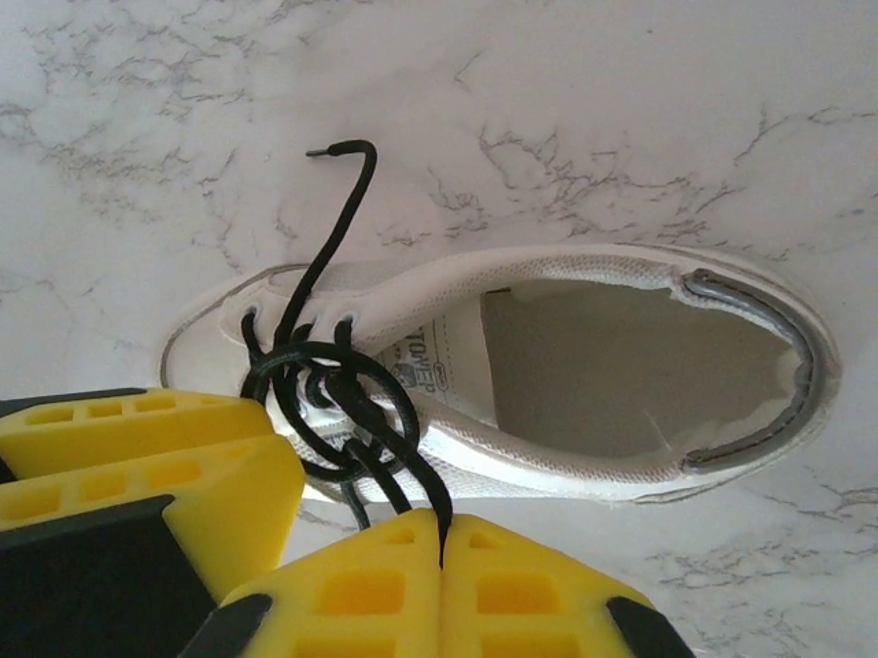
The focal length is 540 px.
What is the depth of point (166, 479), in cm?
10.9
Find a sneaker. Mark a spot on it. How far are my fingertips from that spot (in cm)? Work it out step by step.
Where the fingertips would meet: pixel (442, 541), depth: about 9.3 cm
Sneaker: pixel (641, 373), depth: about 17.6 cm
Ahead = object depth - fingertip depth = 17.6 - 9.3 = 8.3 cm
Right of the fingertips: about 6.6 cm
Down from the fingertips: about -2.3 cm
Straight-line distance = sqrt(ahead^2 + right^2 + down^2) = sqrt(8.3^2 + 6.6^2 + (-2.3)^2) = 10.9 cm
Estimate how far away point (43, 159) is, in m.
0.326
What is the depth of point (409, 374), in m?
0.145
